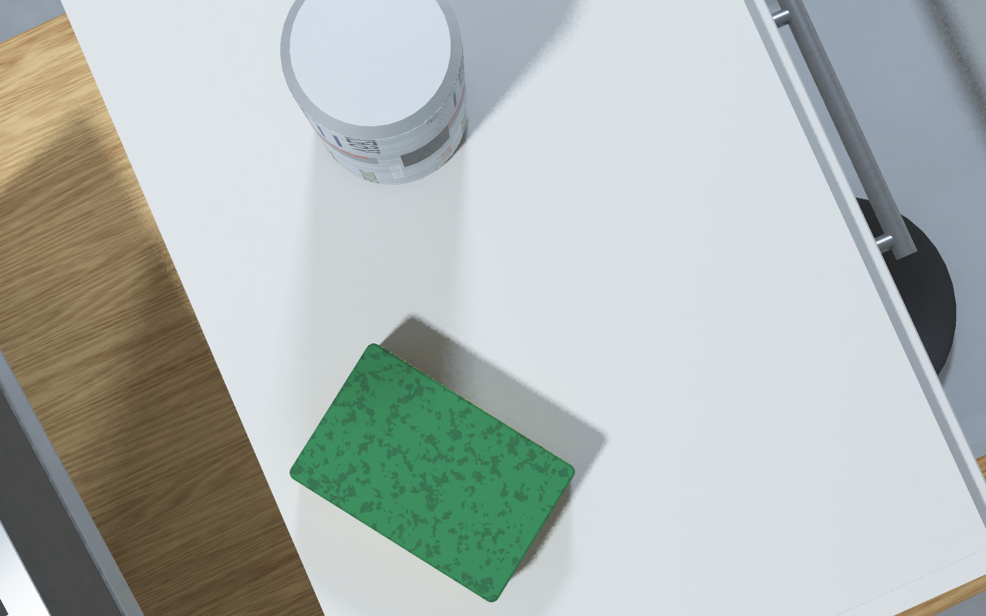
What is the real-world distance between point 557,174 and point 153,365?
41.3 cm

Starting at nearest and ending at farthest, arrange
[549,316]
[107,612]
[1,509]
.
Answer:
[549,316]
[107,612]
[1,509]

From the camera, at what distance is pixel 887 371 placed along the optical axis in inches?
26.65

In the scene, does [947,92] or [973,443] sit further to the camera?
[947,92]

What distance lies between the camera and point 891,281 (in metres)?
0.69

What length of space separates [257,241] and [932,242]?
19.40 inches

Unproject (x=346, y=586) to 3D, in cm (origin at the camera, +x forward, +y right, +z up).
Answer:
(67.1, -6.3, -11.9)

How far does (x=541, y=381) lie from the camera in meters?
0.68

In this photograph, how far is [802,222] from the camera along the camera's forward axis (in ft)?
2.23

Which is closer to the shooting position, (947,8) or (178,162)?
(178,162)

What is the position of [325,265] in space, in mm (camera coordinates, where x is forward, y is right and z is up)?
(680, -73, 19)

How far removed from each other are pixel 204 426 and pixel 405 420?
0.39 metres

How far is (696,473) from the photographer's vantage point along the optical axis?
674 millimetres

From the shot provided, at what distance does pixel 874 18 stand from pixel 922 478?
42.2 centimetres

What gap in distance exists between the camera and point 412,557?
67.2 centimetres

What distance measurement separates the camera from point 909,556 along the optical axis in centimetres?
67.2

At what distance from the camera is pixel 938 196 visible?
0.99 metres
